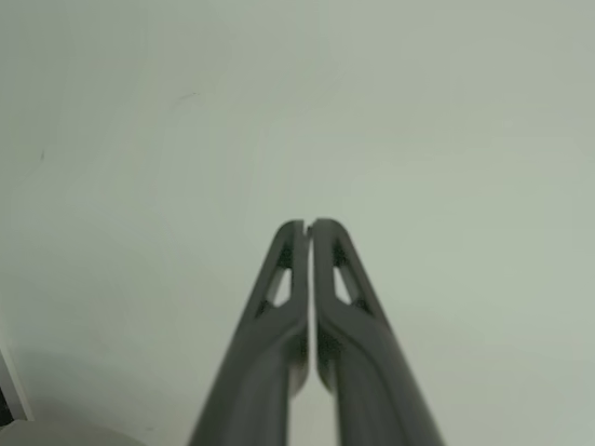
pixel (x=10, y=379) vs pixel (x=57, y=76), which is further away

Pixel (x=10, y=379) sits farther back.

pixel (x=495, y=387) vs pixel (x=378, y=24), which is further away

Pixel (x=495, y=387) sits farther back.

From the camera, how far is pixel (x=44, y=113)? A rough figure will do.

It's roughly 582 millimeters from the lens.

How far is it from pixel (x=44, y=113) over to pixel (x=378, y=24)? A rough figure will do.

~379 millimeters

distance pixel (x=154, y=65) and pixel (x=57, y=76)
A rough figure will do.

Straight line: 109 millimeters.

depth of pixel (x=154, y=65)
A rough figure will do.

Roughly 552 millimeters from the viewpoint.

Give me the range from the camera to pixel (x=311, y=153). A rough figure will do.

Around 601 millimeters.

